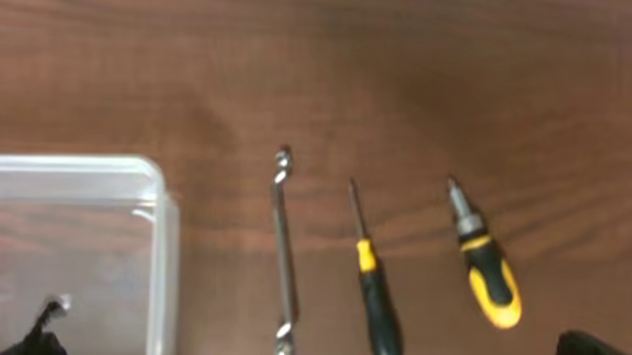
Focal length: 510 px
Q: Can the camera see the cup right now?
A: No.
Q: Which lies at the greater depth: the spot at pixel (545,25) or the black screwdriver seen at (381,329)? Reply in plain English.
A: Of the spot at pixel (545,25) and the black screwdriver seen at (381,329), the one sitting further away is the spot at pixel (545,25).
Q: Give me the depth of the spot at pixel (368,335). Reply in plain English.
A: Along the camera's viewing axis, the spot at pixel (368,335) is 15.3 in out.
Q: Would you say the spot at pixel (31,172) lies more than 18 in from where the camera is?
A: No.
